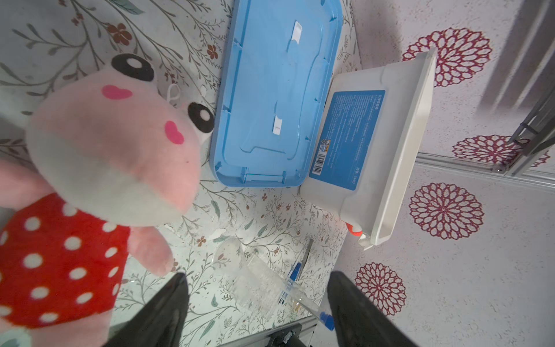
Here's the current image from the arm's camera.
### If a sensor reports each object's distance from the lens in meters, which reading would be higher, the blue lid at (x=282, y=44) or the pink plush?
[1] the pink plush
[2] the blue lid
2

### If the camera moved only as far as the blue lid is away, would it still fall short of the pink plush?
[1] no
[2] yes
1

### If a detector's box slid from the pink plush onto the blue lid by mistake, did it slide left or right?
[1] left
[2] right
2

### If the gripper were directly over the pink plush but should be over the blue lid, which way should it shift to correct the error, right or left?
[1] right
[2] left
1

